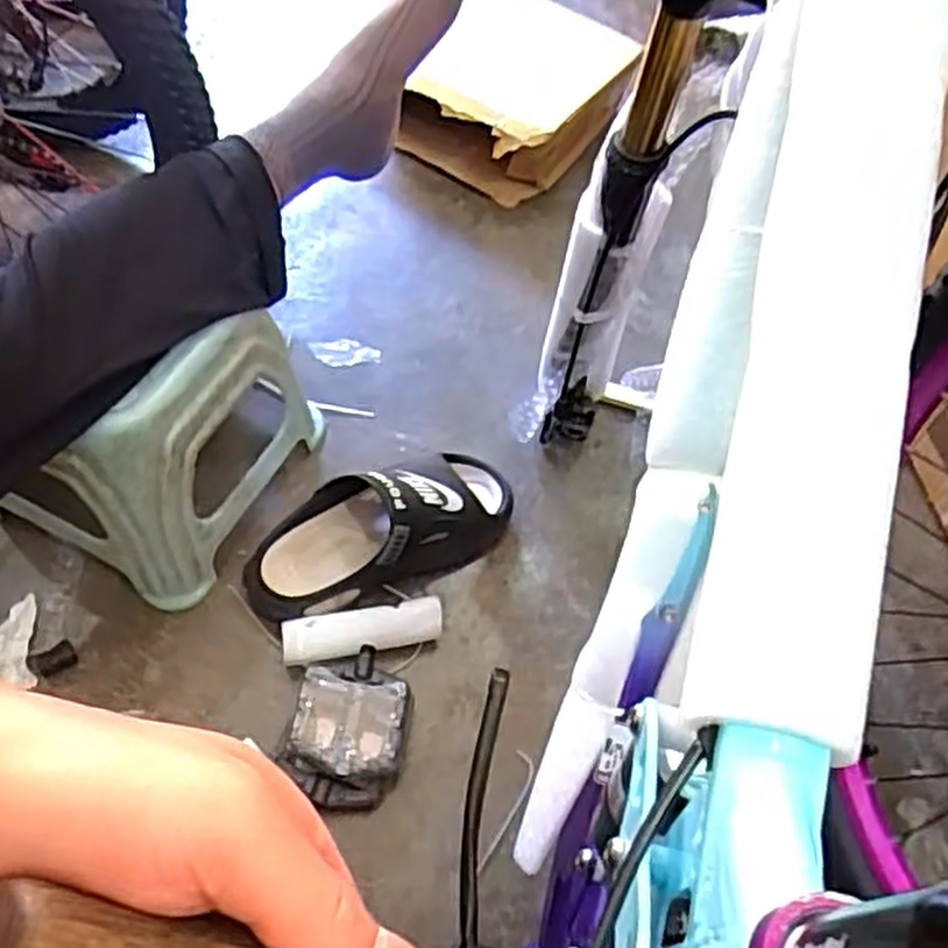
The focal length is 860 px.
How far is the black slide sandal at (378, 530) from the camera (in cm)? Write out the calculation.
Edges: (243, 585), (509, 484)
Actual size ≈ 27.3 cm
Size in pixels = √((509 - 243)² + (585 - 484)²) = 285 px
Depth = focal length × actual size / size in pixels = 860 × 27.3 / 285 = 82.4 cm
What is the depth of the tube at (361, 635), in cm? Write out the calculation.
Edges: (280, 646), (443, 617)
Actual size ≈ 15.3 cm
Size in pixels = √((443 - 280)² + (646 - 617)²) = 166 px
Depth = focal length × actual size / size in pixels = 860 × 15.3 / 166 = 79.3 cm
